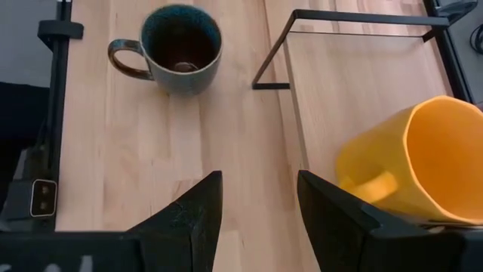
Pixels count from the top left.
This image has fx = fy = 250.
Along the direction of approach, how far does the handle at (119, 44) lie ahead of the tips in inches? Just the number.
8.5

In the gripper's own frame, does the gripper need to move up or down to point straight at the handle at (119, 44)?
up

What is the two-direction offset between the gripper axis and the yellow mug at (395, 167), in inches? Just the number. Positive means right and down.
(3.8, 0.9)

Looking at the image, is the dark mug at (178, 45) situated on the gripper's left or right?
left

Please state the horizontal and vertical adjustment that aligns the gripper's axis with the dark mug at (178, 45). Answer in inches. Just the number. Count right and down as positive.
(-4.0, -2.1)

